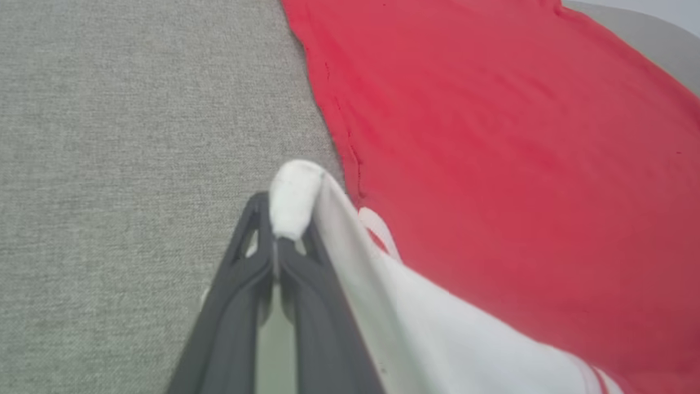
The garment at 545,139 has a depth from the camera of 252 mm.
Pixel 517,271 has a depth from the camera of 187 mm.
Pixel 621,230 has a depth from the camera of 225 mm.
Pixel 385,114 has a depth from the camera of 222 mm.
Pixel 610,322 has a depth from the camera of 187 mm.
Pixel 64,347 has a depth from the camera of 115 mm.
